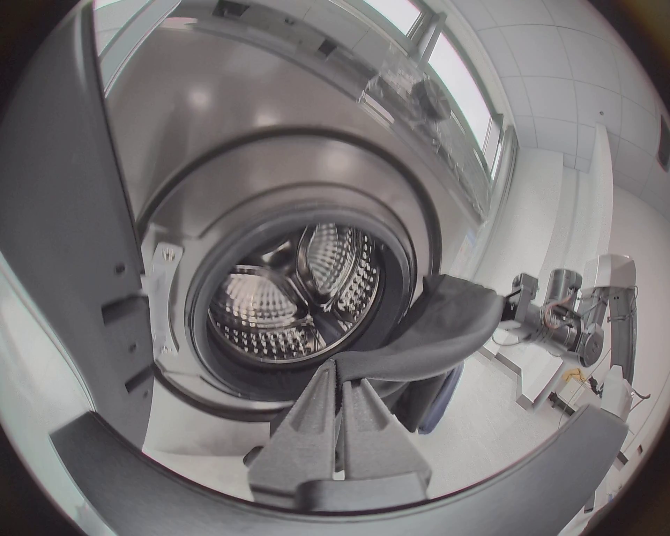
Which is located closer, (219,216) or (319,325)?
(219,216)

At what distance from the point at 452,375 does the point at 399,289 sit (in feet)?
1.64

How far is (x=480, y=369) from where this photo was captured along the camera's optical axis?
130.3 cm

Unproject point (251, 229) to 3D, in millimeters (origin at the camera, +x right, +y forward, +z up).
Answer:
(-73, 149, 33)

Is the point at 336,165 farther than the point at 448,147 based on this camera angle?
No

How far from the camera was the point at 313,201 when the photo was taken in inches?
6.51

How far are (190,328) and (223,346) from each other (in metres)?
0.11

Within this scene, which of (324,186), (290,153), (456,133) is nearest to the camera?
(290,153)

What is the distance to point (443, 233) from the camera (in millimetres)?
273

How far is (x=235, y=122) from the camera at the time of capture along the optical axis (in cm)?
10.6

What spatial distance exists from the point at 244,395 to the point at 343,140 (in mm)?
354

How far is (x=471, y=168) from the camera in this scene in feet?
0.80

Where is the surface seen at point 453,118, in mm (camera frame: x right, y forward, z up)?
(185, 196, 232)

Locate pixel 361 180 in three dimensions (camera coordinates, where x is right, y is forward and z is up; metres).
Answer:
(0.030, 0.183, 0.094)

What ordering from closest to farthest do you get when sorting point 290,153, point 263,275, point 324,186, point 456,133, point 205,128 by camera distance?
point 205,128 → point 290,153 → point 324,186 → point 456,133 → point 263,275

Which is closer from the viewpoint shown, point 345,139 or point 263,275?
point 345,139

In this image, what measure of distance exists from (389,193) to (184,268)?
0.761 ft

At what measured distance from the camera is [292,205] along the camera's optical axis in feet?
0.52

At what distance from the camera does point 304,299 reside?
1.853 ft

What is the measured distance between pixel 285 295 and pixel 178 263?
406 mm

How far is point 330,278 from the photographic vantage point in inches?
23.17

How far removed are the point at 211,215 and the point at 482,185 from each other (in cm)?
44.7

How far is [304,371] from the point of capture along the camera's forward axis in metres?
0.33
